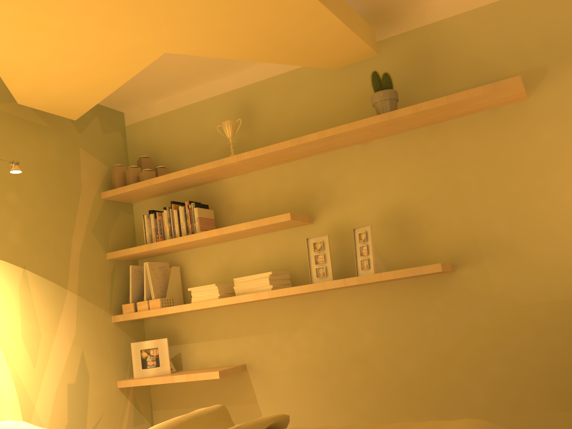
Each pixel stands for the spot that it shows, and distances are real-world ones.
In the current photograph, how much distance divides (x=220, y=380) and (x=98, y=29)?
2189mm

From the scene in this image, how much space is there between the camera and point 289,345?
352 centimetres

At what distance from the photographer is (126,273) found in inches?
156

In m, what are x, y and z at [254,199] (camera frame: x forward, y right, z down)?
(3.72, -0.20, -0.10)

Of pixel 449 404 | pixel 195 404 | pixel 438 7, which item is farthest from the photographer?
pixel 195 404

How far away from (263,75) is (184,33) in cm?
110

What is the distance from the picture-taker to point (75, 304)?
11.5 ft

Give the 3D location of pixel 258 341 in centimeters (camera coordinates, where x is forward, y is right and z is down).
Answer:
(362, -17, 77)

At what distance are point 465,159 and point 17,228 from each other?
8.01 ft

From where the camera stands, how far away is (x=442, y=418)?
310 centimetres

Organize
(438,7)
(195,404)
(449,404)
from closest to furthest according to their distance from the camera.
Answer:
(449,404) → (438,7) → (195,404)

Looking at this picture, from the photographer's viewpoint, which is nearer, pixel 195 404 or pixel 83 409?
pixel 83 409

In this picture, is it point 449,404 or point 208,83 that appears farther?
point 208,83

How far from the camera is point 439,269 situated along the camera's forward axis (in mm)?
2874

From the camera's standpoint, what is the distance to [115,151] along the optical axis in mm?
4099

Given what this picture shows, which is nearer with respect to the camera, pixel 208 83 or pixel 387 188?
pixel 387 188

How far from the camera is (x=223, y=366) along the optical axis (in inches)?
145

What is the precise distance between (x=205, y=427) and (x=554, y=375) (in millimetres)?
1703

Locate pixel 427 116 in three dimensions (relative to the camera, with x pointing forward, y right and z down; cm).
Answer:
(308, 73, -51)

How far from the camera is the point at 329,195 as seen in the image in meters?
3.49

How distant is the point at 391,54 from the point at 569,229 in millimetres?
1343

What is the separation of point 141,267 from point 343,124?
1.65m

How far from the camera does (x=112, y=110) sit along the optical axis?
13.6 feet
